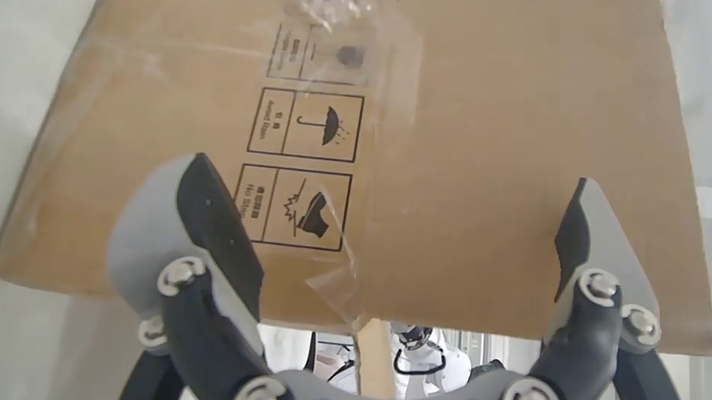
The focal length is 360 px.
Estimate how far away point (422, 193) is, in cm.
14.6
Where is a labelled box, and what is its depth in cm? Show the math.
Position in the image: (303, 206)
Edges: (287, 245), (295, 168)
Size in pixels = √((295 − 287)² + (245 − 168)²) = 77 px
True size ≈ 3.2 cm
Distance = focal length × true size ÷ size in pixels = 360 × 3.2 ÷ 77 = 15.0 cm
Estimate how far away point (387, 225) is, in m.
0.14
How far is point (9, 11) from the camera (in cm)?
14.6
